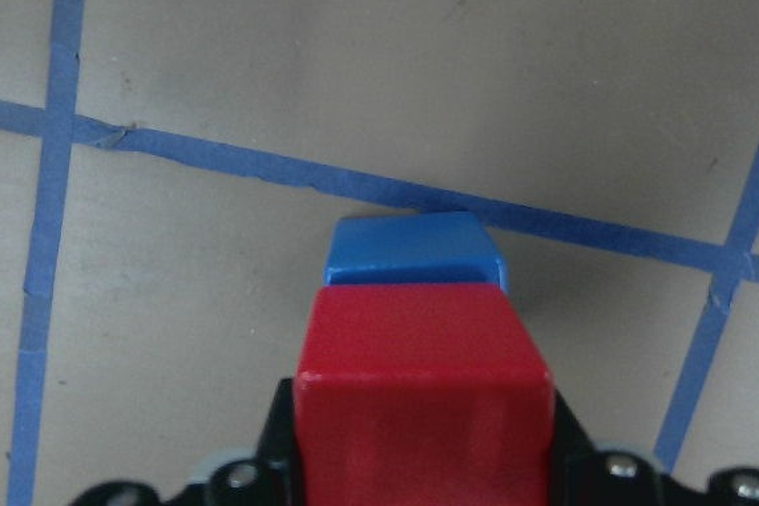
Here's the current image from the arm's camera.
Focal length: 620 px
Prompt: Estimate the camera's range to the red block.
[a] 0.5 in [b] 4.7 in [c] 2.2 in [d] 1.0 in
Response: b

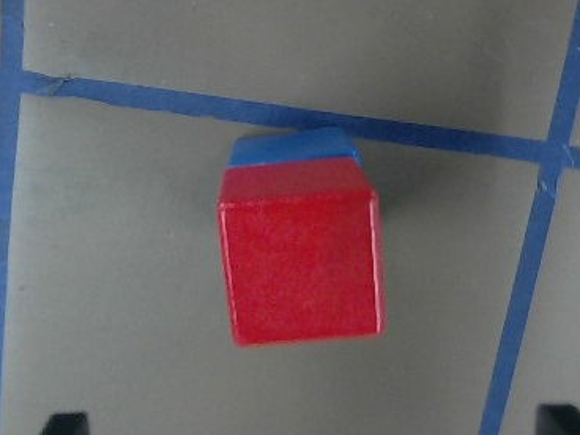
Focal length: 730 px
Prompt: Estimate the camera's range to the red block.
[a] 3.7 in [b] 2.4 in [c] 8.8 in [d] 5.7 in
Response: c

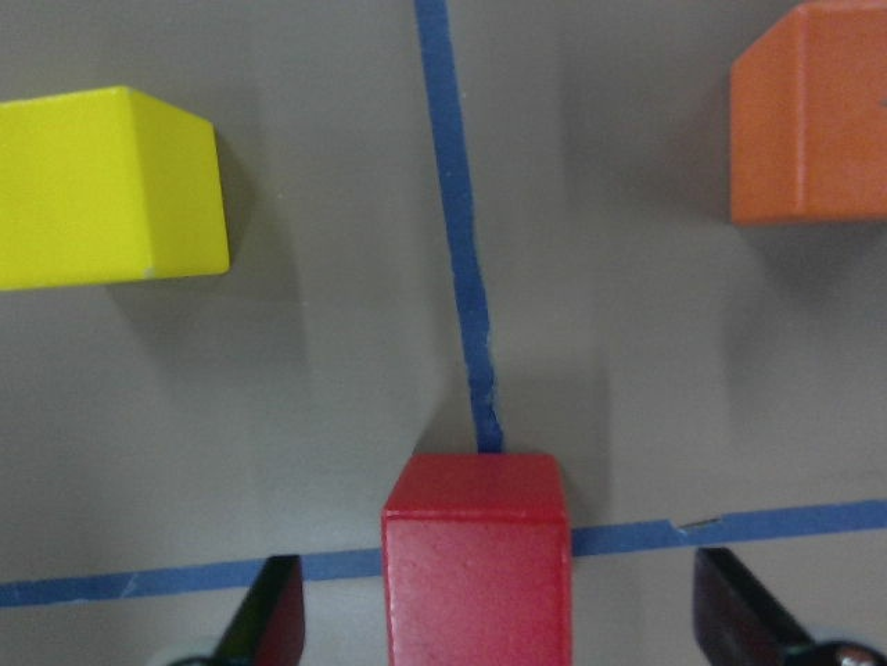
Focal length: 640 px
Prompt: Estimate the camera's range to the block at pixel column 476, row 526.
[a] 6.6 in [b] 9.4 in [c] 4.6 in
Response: a

